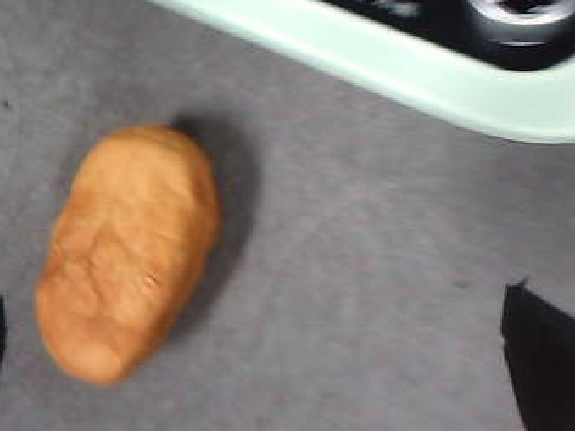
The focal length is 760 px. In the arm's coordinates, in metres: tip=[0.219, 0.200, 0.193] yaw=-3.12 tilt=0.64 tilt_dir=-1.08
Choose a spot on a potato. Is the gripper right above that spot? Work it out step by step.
Potato: at (129, 251)
Where the gripper would land: (399, 296)
Offset right in the picture: about -0.086 m
Offset up in the picture: about 0.015 m
Picture right, in the arm's axes = (cos(yaw), sin(yaw)) = (cos(-3.12), sin(-3.12)) = (-1.000, -0.022)
Picture up, in the arm's axes = (-sin(yaw), cos(yaw)) = (0.022, -1.000)
Move = offset right * picture right + offset up * picture up = -0.086 * (-1.000, -0.022) + 0.015 * (0.022, -1.000) = (0.086, -0.013) m
New position = tip + move = (0.219, 0.200) + (0.086, -0.013) = (0.305, 0.187) m
Distance to move = sqrt(0.086^2 + (-0.013)^2) = 0.087 m
Lined up (within 0.02 m)? 0.087 >= 0.02, so no
